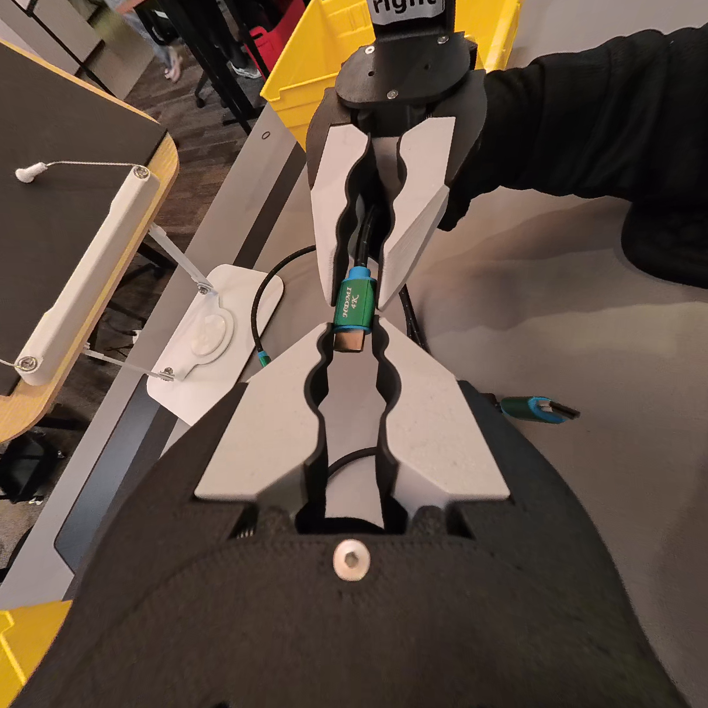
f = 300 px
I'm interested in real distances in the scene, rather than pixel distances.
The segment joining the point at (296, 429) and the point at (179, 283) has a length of 533 mm.
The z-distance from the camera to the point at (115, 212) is 261 mm.
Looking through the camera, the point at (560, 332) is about 255 mm away.
